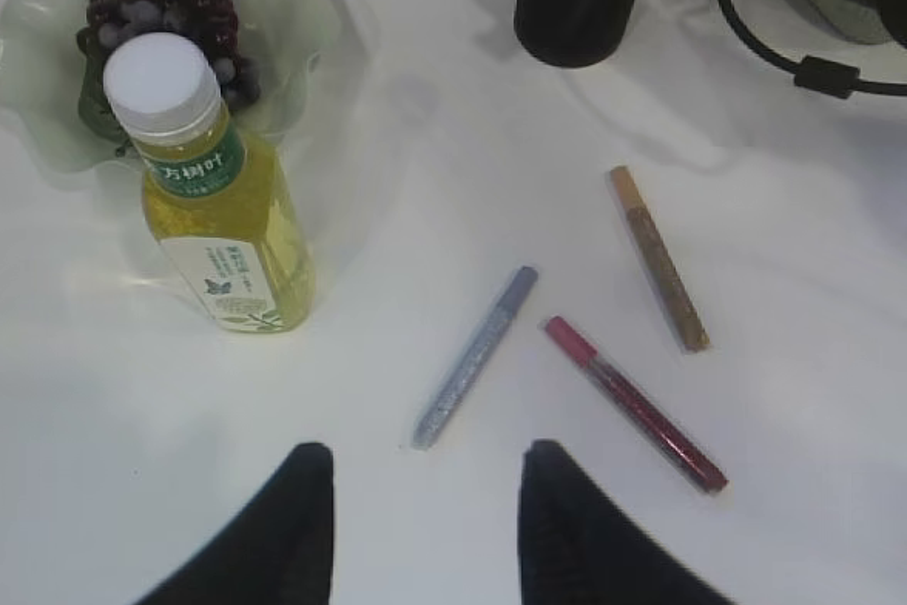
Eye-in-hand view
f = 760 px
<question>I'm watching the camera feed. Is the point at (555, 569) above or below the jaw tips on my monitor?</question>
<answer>Below</answer>
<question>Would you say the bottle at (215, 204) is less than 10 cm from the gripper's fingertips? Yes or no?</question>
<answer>No</answer>
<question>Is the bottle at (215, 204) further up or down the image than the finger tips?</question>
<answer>Up</answer>
